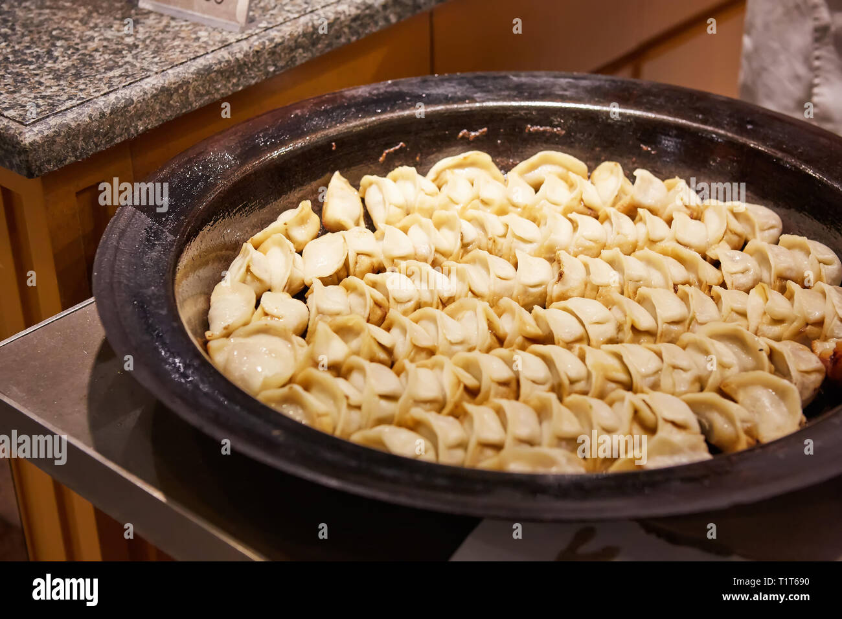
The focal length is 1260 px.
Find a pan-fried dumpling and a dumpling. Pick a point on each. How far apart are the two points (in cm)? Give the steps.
Pan-fried dumpling: pixel (535, 461), depth ≈ 89.5 cm
Dumpling: pixel (258, 355), depth ≈ 98.1 cm
Gap in the image plane ≈ 21.9 cm
Depth gap = 98.1 − 89.5 = 8.6 cm
Straight-line distance = √(gap in the image plane² + depth gap²) = √(21.9² + 8.6²) = 23.5 cm
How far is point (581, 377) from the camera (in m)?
0.969
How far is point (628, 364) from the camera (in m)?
0.977
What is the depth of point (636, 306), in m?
1.049
